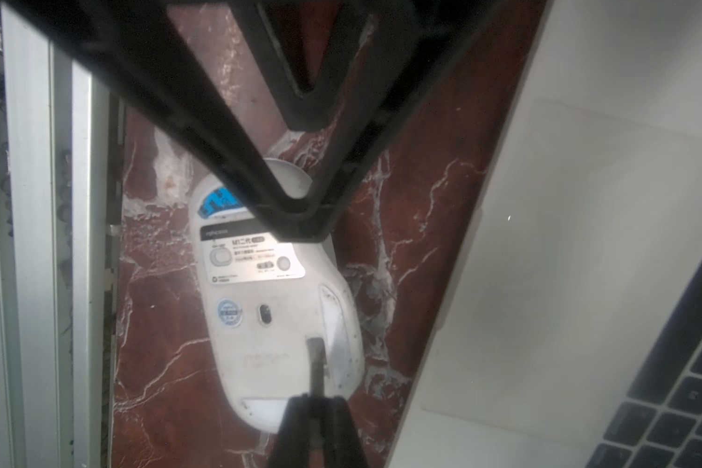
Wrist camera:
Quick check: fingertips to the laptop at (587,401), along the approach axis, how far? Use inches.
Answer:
1.5 inches
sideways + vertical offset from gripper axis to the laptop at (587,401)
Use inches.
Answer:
right by 5.0 inches and down by 1.7 inches
